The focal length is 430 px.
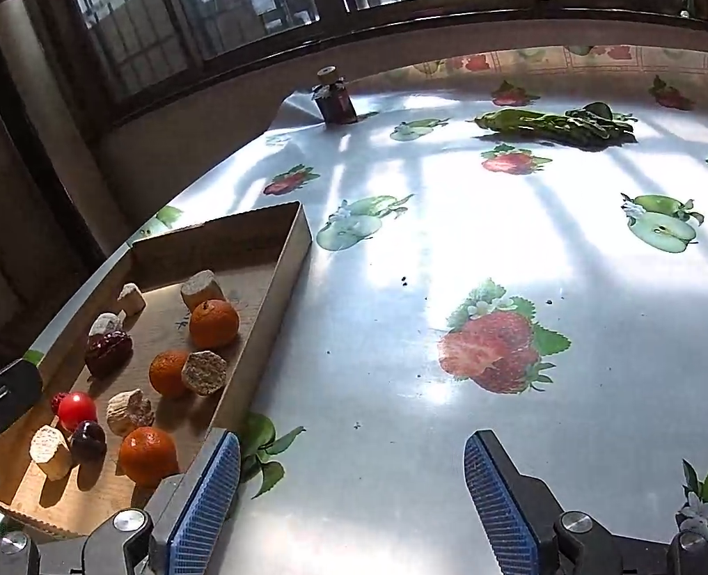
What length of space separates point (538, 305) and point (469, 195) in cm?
15.5

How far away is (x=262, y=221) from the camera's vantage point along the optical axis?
0.37 metres

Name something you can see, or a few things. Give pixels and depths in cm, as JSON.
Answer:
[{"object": "tray", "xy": [287, 268], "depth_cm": 30.5}, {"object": "shiny fruit-print cloth", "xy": [496, 344], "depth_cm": 22.4}]

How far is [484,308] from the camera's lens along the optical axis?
249 mm

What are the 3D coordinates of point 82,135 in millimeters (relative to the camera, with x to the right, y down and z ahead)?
(-1266, -746, 1629)

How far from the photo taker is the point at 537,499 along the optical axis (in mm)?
78

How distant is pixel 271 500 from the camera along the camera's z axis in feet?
0.60

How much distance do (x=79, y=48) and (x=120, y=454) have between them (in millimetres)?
2221

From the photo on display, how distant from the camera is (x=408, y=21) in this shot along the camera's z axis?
3.700 feet

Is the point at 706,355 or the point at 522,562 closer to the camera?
the point at 522,562

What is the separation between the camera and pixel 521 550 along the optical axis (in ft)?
0.23

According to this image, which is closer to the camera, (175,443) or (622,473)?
(622,473)

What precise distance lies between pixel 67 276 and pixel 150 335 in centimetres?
142.4

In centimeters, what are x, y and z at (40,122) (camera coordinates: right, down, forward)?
(-133.7, -74.7, 137.3)

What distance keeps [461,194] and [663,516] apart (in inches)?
11.92

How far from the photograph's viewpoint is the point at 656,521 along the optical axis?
0.399 ft

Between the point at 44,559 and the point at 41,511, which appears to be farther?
the point at 41,511

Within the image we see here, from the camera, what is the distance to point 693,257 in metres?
0.23
